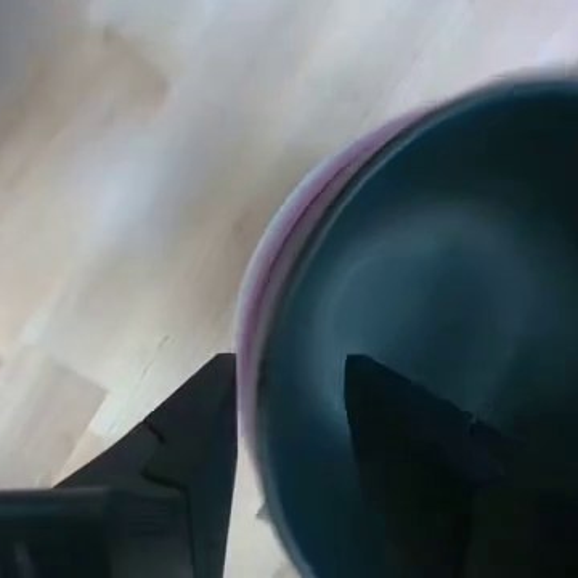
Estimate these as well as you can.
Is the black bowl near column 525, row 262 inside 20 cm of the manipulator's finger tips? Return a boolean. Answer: true
